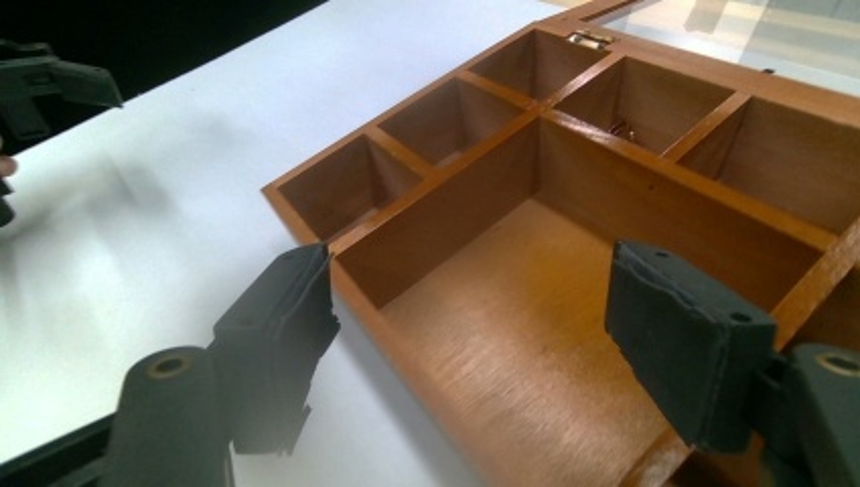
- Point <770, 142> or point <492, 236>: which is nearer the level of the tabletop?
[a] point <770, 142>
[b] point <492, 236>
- b
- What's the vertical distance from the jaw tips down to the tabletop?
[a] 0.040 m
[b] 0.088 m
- b
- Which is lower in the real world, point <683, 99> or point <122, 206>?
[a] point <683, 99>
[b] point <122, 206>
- b
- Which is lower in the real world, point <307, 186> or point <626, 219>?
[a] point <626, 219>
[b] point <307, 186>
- a
